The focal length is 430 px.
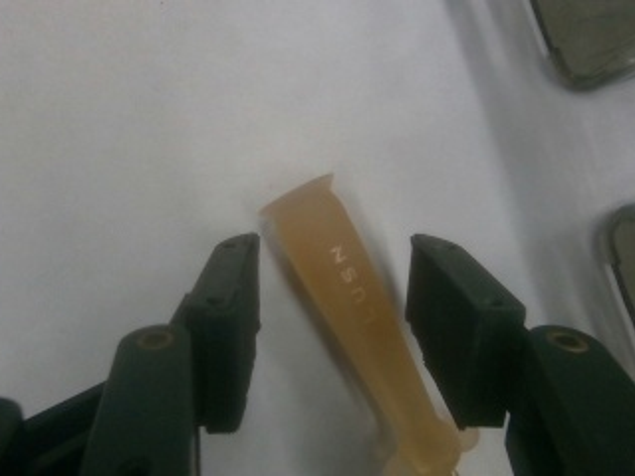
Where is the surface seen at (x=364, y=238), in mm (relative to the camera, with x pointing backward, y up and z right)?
(-121, 0, 13)

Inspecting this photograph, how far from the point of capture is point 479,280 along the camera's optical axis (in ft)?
0.25

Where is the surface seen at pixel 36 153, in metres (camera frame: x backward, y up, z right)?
(-0.112, 0.023, -0.076)

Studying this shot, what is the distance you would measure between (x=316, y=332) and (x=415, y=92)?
0.243 feet

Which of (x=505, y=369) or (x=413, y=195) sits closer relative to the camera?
(x=505, y=369)

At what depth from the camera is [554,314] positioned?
12.6cm

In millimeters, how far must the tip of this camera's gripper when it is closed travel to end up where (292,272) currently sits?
11

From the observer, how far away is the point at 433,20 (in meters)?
0.13

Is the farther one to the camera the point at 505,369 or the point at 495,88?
the point at 495,88

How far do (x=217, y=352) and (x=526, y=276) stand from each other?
3.76 inches

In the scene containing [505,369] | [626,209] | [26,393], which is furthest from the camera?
[626,209]

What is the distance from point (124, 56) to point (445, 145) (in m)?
0.09

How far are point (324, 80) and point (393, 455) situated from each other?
0.10m

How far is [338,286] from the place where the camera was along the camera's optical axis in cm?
10.7

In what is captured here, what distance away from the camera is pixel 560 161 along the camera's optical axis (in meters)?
0.13

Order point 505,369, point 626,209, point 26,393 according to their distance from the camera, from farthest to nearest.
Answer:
1. point 626,209
2. point 26,393
3. point 505,369

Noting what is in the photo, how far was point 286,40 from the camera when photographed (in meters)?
0.12

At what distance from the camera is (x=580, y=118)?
0.13 meters

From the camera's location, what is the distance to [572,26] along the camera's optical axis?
120mm

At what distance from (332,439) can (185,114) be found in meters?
0.10

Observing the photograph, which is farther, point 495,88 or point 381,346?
point 495,88

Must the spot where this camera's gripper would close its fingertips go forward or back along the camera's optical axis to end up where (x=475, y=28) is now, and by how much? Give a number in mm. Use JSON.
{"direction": "forward", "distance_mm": 18}

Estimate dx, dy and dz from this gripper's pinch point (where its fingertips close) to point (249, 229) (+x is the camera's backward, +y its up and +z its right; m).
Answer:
(-0.005, 0.009, -0.022)

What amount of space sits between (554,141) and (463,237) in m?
0.04

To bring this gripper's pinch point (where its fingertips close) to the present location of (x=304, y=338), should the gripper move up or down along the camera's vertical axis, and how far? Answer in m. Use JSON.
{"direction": "down", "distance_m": 0.020}

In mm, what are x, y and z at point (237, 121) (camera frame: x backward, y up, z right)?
(-119, 32, -23)

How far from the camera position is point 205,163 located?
11.7cm
